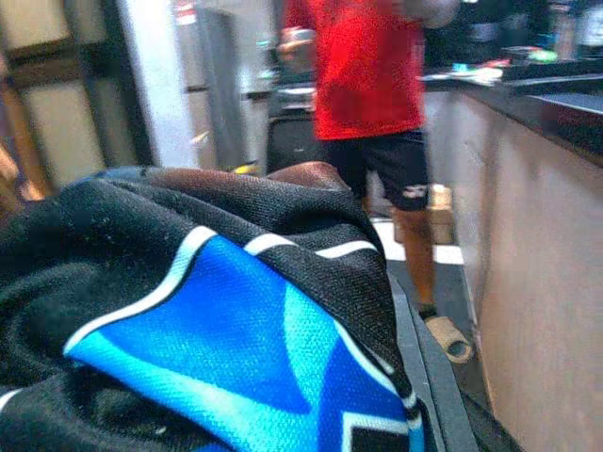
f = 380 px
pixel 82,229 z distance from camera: 65 mm
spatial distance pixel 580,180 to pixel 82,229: 653 mm
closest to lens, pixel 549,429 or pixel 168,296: pixel 168,296
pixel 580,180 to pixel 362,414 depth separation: 485 mm
